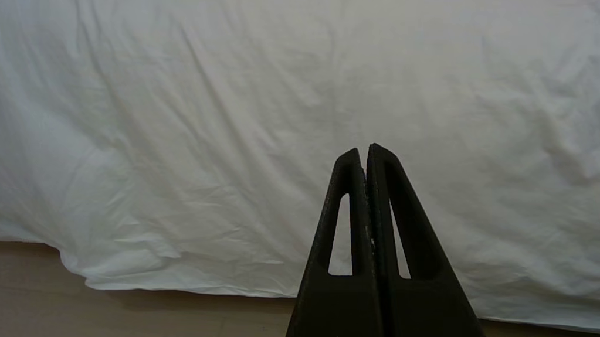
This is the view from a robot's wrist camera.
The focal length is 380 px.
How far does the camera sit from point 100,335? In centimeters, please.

approx. 76.5 centimeters

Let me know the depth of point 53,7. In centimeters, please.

approx. 53.6 centimeters

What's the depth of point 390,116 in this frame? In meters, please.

approx. 0.451 meters

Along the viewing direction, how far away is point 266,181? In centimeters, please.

approx. 49.3 centimeters

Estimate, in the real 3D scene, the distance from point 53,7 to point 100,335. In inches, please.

approx. 23.4 inches

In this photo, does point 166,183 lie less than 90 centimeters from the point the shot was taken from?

yep

